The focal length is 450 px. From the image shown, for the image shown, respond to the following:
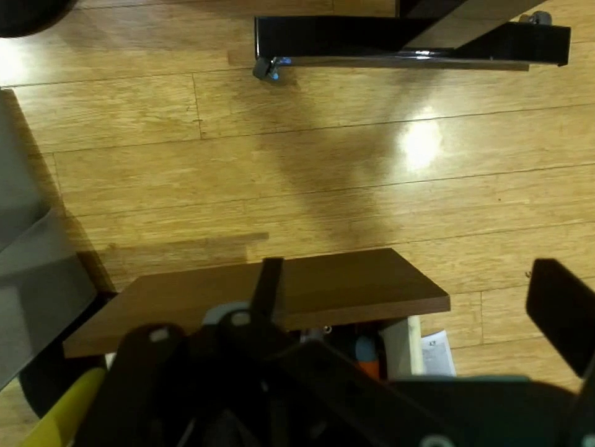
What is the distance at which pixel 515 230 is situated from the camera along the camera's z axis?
41.17 inches

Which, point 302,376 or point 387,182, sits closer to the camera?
point 302,376

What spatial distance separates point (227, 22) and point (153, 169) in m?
0.34

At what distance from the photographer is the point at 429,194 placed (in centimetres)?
102.5

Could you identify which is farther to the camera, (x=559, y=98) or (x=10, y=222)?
(x=559, y=98)

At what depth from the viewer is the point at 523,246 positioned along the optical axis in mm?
1053

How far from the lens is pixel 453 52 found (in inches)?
33.54

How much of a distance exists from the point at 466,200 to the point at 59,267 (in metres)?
0.89

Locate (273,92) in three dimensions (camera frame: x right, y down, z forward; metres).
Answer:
(-0.052, -0.280, 0.976)

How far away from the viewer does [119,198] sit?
100.2 cm

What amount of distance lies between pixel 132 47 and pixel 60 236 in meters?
0.42

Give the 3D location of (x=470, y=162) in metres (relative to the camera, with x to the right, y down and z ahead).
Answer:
(0.394, -0.137, 1.018)

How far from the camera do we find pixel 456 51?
850mm

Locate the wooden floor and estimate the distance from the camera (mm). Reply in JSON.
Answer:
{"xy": [316, 167], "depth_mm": 1006}

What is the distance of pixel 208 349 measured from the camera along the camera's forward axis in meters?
0.12

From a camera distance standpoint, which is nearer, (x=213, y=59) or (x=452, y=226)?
(x=213, y=59)

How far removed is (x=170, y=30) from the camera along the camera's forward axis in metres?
0.94

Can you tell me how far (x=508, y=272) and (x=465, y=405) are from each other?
3.560 ft
